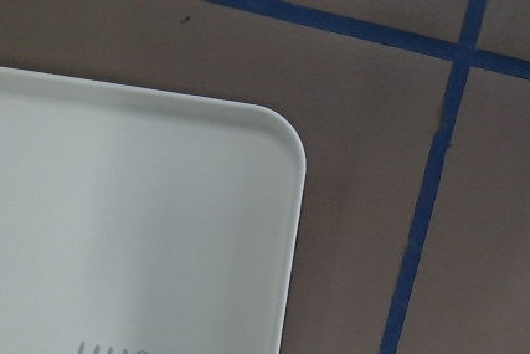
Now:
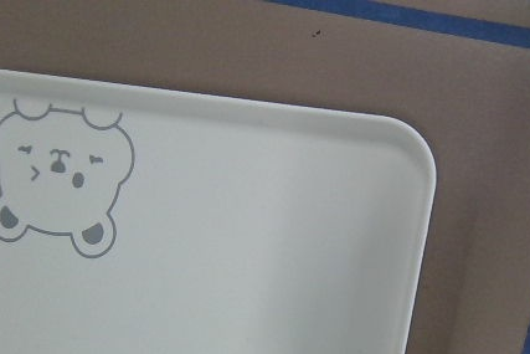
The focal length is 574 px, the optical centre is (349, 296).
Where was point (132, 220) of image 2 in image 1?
out of view
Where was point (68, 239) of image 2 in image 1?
out of view
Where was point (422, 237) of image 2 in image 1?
[295, 219]
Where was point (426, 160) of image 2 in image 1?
[296, 147]
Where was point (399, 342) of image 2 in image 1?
[277, 317]
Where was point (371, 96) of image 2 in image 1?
[241, 83]
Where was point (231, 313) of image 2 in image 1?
[110, 296]
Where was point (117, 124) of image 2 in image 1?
out of view
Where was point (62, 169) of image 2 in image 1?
out of view
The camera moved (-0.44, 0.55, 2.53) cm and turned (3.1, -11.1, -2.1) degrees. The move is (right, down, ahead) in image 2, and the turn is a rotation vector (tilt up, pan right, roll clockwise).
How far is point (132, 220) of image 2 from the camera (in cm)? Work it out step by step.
In image 1: out of view, so can't triangulate
Depth: about 34.6 cm
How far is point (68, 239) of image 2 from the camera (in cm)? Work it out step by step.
In image 1: out of view, so can't triangulate
Depth: about 35.6 cm
